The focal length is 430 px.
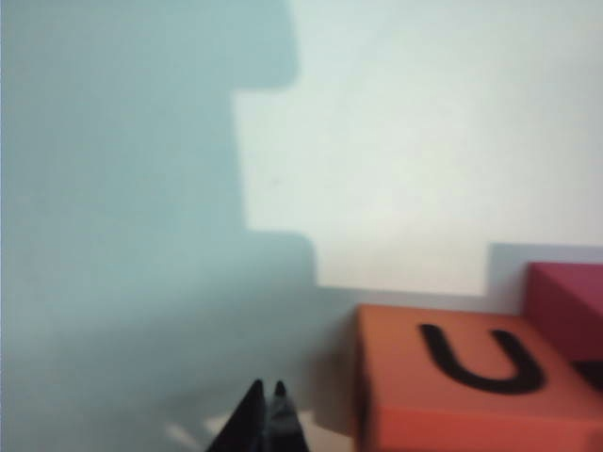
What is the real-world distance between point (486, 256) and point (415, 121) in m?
0.047

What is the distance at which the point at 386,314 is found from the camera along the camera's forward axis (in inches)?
5.08

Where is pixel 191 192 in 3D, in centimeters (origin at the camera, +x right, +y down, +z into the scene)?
(-3.6, -1.0, 12.9)

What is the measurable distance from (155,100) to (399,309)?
9.6cm

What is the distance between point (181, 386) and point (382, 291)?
0.076 meters

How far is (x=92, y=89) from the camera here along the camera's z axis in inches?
4.84

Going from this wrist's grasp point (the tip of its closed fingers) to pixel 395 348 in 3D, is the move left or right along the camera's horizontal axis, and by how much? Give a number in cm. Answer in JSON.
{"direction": "right", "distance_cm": 3.1}

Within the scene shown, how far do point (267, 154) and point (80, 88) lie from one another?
0.056m

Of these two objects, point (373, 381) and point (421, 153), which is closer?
point (373, 381)

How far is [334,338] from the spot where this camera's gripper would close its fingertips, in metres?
0.048

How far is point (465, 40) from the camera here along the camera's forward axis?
0.381 ft

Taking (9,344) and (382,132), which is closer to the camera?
(382,132)

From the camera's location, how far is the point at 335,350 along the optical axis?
5.53 inches

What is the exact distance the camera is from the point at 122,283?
0.453 ft

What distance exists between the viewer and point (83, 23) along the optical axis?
118 mm

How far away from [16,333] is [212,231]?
0.256 ft

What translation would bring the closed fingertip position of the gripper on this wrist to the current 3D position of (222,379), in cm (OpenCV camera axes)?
(-2.0, 1.4, 5.0)

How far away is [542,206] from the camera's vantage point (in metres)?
0.126

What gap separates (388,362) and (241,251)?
57 mm

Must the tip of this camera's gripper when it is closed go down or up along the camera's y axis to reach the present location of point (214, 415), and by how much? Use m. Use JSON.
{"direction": "down", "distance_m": 0.028}

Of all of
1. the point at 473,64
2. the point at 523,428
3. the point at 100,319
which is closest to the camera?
the point at 523,428

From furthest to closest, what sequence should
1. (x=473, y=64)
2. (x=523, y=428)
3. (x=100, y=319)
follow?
(x=100, y=319), (x=473, y=64), (x=523, y=428)

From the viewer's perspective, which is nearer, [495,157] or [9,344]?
[495,157]

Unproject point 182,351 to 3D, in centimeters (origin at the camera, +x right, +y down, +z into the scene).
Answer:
(-4.3, 4.2, 14.3)

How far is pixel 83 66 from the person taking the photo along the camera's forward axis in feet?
0.398

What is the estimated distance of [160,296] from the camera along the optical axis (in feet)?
0.455

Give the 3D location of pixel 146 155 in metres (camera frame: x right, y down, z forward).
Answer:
(-0.048, -0.021, 0.127)
